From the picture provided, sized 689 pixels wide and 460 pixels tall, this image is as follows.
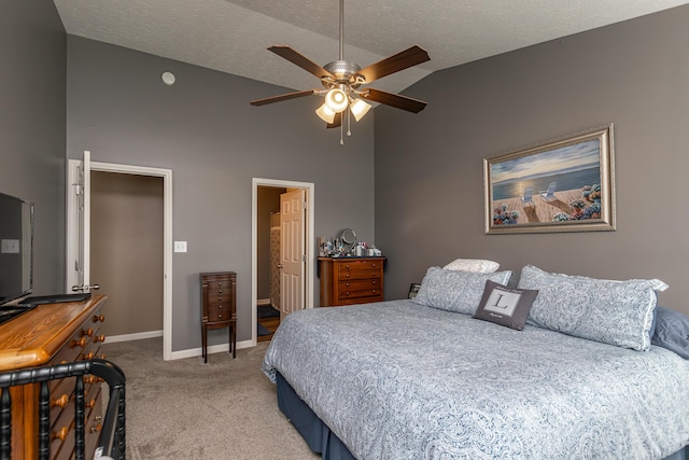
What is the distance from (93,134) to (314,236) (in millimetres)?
2667

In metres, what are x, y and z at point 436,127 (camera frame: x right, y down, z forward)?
(1.06, -1.18, 4.03)

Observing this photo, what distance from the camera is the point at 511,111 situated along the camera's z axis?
10.6ft

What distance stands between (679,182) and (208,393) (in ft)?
12.3

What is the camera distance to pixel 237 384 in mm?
3156

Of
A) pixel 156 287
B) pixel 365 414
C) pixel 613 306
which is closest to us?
pixel 365 414

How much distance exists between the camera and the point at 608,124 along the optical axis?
8.32 ft

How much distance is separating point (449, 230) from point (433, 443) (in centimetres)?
290

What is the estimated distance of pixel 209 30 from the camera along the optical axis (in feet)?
10.8

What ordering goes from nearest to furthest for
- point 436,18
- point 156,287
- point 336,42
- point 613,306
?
point 613,306 < point 436,18 < point 336,42 < point 156,287

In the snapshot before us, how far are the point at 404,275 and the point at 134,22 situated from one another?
390 cm

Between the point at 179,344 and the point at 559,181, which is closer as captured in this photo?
the point at 559,181

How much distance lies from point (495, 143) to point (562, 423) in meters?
2.69

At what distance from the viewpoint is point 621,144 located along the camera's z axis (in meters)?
2.47

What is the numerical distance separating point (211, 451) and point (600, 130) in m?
3.43

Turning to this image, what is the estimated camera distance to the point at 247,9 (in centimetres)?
289

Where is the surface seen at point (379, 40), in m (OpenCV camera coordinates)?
(0.32, -1.72, 3.18)

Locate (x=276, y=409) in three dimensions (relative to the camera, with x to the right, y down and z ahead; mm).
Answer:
(-522, 1372, 2668)

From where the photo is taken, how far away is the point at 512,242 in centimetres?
320

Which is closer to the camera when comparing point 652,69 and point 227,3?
point 652,69

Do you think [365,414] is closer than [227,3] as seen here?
Yes

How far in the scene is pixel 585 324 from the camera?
2.04 metres

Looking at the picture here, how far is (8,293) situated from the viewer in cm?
145
